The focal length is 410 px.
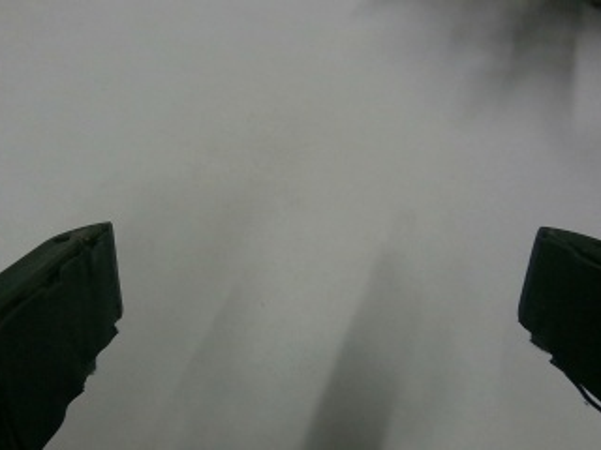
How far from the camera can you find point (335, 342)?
5.39 inches

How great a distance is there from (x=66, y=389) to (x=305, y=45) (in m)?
0.198

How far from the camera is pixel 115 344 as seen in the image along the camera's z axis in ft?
0.406

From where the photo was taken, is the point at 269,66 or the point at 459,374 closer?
the point at 459,374

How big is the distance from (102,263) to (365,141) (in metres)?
0.136

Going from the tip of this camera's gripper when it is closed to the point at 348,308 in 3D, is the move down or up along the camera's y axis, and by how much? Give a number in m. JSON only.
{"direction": "down", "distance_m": 0.022}

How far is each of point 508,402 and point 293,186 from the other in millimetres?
107

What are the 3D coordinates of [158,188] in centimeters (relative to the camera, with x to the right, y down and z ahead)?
(-5.5, -1.4, 15.6)

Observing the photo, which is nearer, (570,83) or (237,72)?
(237,72)

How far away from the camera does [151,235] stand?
14.5 centimetres

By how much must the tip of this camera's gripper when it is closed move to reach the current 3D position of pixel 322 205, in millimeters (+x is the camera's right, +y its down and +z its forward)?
(4, -15, 51)

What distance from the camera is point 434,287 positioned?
0.154 metres

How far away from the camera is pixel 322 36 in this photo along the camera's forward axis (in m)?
0.224

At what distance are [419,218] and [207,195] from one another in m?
0.086

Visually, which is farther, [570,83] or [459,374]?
[570,83]

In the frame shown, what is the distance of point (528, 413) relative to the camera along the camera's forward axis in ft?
0.446

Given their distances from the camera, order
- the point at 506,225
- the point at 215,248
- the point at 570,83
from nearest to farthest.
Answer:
the point at 215,248 < the point at 506,225 < the point at 570,83

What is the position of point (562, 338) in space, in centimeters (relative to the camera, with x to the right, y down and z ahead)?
(4.5, 2.0, 7.2)

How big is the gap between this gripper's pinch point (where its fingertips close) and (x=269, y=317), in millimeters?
36

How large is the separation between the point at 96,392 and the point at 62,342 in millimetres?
59

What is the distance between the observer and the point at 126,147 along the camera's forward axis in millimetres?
163

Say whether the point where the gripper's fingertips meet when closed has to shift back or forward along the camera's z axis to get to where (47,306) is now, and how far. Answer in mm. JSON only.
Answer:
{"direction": "back", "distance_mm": 49}

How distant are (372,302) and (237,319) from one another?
1.90 inches

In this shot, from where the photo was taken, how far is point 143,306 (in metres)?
0.132

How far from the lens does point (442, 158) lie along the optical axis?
7.49 inches

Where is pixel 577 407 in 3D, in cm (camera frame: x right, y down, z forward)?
(9.3, 6.1, 14.0)

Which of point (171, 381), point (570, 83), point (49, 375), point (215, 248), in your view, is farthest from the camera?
point (570, 83)
